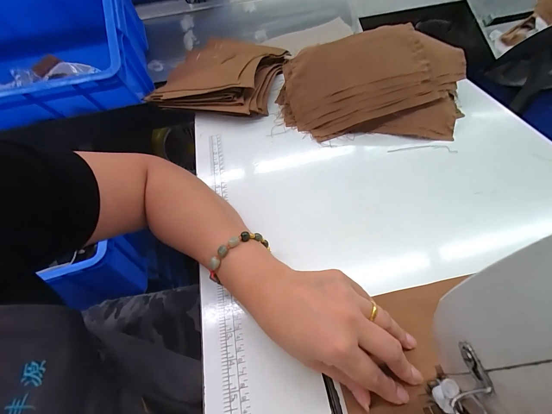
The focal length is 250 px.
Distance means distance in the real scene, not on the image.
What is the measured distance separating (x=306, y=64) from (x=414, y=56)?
0.549 feet

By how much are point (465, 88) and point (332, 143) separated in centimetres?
27.7

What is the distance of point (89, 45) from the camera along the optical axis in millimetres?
660

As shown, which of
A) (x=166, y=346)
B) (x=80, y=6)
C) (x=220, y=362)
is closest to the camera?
(x=220, y=362)

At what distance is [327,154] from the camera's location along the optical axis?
1.398 ft

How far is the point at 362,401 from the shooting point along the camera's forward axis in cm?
21.3

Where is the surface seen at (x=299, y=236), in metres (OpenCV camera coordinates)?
(0.050, 0.066, 0.557)

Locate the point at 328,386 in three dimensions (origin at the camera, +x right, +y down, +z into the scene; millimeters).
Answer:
(47, 162, 229)

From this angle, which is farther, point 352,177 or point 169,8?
point 169,8

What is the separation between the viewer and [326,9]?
0.742 metres

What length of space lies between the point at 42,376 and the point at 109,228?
138mm

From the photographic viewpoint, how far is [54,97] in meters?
0.479

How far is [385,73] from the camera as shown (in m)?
0.397

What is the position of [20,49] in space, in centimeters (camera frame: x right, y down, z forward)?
(-64.9, -39.9, 64.7)

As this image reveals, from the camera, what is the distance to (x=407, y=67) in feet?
1.296

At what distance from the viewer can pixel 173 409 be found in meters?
0.348

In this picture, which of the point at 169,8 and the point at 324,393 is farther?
the point at 169,8

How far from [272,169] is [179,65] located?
16.77 inches

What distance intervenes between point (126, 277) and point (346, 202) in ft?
1.678

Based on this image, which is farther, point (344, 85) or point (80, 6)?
point (80, 6)

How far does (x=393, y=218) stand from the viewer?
19.18 inches

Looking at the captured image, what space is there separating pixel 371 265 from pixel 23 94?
2.416 feet

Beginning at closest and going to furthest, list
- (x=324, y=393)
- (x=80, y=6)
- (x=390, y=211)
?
(x=324, y=393) → (x=390, y=211) → (x=80, y=6)
